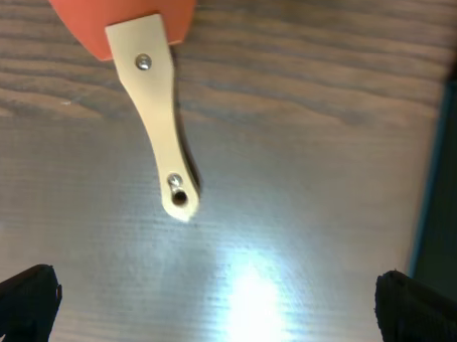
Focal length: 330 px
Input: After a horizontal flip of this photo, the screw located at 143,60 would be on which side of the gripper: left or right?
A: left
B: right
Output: B
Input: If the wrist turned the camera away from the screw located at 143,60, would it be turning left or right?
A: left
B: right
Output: B
